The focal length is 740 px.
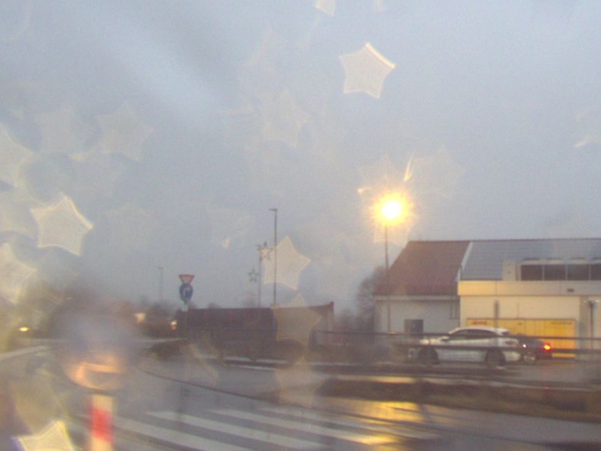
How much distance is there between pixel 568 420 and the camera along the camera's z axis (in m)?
11.0

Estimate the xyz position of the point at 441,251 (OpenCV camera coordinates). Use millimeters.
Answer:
(10763, 1908, 55440)

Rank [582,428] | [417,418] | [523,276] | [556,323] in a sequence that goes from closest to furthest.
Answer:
[582,428] < [417,418] < [556,323] < [523,276]

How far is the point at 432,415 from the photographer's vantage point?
12.2m

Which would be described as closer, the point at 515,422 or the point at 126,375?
the point at 126,375

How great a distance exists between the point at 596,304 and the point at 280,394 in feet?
86.9

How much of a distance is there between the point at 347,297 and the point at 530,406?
32.8 ft

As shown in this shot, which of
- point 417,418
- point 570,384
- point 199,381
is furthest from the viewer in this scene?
point 570,384

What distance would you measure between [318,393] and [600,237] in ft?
22.2

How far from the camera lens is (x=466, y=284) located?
38780mm

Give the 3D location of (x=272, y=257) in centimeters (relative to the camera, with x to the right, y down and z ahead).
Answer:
(-166, 197, 4689)

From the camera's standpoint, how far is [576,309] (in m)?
36.9

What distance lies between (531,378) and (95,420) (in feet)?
26.6

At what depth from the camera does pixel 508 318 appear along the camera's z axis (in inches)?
1492

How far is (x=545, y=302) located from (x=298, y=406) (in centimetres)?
2725

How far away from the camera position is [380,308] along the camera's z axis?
4591 cm

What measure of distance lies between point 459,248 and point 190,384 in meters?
51.7

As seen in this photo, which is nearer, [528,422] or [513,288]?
[528,422]

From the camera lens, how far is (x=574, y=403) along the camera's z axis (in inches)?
528

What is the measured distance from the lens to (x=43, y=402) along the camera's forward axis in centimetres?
1292

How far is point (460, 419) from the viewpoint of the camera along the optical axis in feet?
37.6

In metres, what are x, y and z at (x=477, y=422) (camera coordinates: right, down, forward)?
(2.78, 2.99, 11.21)

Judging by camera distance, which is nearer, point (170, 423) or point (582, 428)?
point (582, 428)
